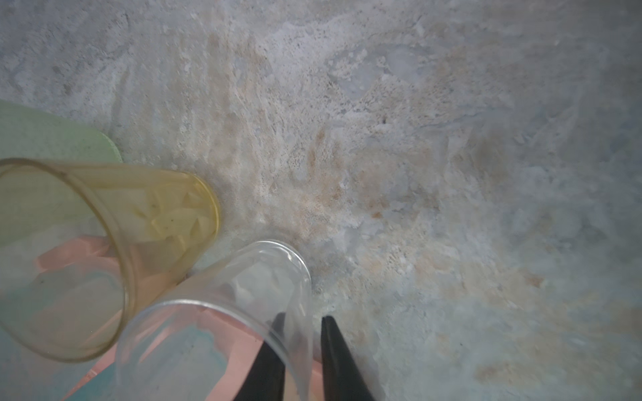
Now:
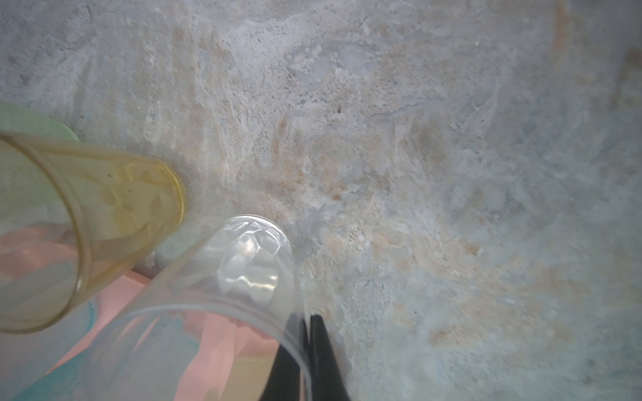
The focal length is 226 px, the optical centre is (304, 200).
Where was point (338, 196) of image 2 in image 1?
[379, 214]
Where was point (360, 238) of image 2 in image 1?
[401, 260]
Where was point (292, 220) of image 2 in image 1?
[327, 237]
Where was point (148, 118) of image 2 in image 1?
[182, 128]
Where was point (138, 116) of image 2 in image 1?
[172, 125]
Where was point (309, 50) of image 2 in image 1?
[353, 55]
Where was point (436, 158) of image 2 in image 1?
[496, 176]
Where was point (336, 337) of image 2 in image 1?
[370, 362]
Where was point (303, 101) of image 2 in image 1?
[344, 111]
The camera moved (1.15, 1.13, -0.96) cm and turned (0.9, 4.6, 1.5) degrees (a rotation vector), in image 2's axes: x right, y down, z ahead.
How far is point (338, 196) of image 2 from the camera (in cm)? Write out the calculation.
Same point in image 1: (379, 214)
Lens distortion: small
Corrected for the turn = (379, 214) rotated by (-0.9, -4.6, -1.5) degrees = (360, 216)
Disparity in x = 360 - 338 = 22 px
Pixels from centre = 360 - 304 = 56 px
Depth = (focal length * move right - pixels from centre * move ahead) / disparity = (226 * 1.15 - 56 * (-0.96)) / 22 = (259.9 - (-53.76)) / 22 = 313.66 / 22 = 14.3 cm
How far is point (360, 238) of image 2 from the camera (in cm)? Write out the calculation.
Same point in image 1: (401, 260)
Lens distortion: small
Corrected for the turn = (401, 260) rotated by (-0.9, -4.6, -1.5) degrees = (382, 260)
Disparity in x = 382 - 360 = 22 px
Pixels from centre = 382 - 304 = 78 px
Depth = (focal length * move right - pixels from centre * move ahead) / disparity = (226 * 1.15 - 78 * (-0.96)) / 22 = (259.9 - (-74.88)) / 22 = 334.78 / 22 = 15.2 cm
